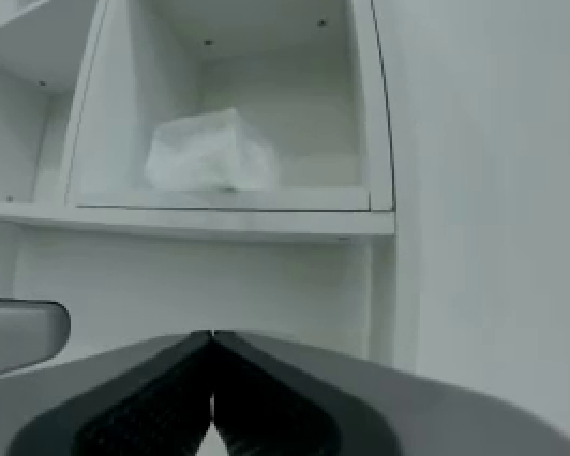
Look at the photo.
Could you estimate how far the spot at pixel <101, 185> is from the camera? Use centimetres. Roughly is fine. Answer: 30 cm
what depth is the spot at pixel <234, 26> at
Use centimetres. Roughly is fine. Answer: 43 cm
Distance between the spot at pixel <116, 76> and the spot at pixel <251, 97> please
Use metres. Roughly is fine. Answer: 0.24 m
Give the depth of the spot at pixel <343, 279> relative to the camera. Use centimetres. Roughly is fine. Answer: 46 cm
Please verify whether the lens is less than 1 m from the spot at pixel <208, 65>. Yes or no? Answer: yes
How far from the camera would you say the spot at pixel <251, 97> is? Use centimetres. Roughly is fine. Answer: 50 cm
